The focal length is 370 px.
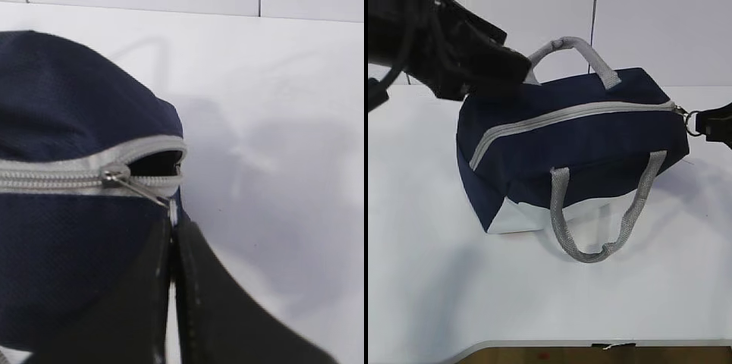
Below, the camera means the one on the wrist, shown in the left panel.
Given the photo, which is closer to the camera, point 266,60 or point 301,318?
point 301,318

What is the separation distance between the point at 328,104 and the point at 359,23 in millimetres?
131

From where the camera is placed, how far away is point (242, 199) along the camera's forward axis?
324 millimetres

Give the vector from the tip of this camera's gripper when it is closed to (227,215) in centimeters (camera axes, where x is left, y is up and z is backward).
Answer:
(-4.1, -0.7, -19.5)

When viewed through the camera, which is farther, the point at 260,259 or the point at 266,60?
the point at 266,60

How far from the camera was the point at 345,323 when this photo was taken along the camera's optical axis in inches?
10.16

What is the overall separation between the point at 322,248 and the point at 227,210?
7.9cm

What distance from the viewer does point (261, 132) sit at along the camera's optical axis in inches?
14.19

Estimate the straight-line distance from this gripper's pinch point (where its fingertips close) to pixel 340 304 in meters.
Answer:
0.193

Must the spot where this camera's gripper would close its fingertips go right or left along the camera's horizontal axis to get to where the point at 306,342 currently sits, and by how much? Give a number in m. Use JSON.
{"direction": "right", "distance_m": 0.023}

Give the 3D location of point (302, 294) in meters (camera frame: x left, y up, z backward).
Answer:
(-0.086, -0.080, -0.272)

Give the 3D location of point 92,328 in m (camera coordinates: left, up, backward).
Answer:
(0.016, -0.026, -0.066)

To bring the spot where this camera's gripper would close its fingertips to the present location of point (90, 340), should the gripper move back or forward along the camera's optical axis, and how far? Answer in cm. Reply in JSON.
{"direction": "back", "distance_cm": 6.0}

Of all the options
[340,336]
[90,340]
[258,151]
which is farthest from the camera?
[258,151]

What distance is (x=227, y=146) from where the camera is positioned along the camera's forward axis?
0.359 meters

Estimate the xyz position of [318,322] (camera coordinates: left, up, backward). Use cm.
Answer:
(-9.2, -9.6, -26.1)

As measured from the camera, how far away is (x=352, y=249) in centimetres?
28.4

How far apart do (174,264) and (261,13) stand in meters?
0.447

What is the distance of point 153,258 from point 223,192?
0.242 m

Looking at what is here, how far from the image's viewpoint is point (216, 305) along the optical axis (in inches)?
2.92

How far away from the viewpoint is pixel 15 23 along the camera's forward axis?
58.5 centimetres

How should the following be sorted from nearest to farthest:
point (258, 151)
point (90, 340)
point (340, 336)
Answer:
point (90, 340), point (340, 336), point (258, 151)

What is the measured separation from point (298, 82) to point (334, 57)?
0.180 ft

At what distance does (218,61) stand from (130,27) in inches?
6.26

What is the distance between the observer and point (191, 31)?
47.5 centimetres

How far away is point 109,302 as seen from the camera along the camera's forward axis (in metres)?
0.075
